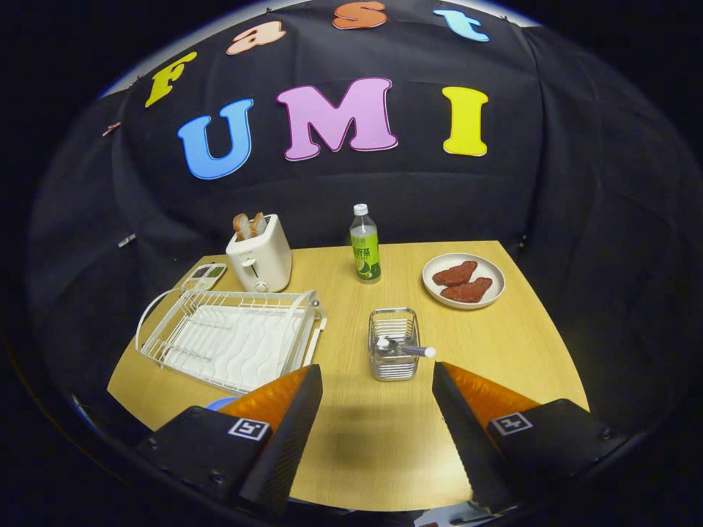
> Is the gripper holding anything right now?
No, the fingers are open with nothing held between them.
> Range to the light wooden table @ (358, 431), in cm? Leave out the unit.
27.0
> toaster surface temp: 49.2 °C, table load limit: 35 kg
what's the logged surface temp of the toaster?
49.2 °C
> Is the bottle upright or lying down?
Upright
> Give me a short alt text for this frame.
Gripper view of a table with kitchen items
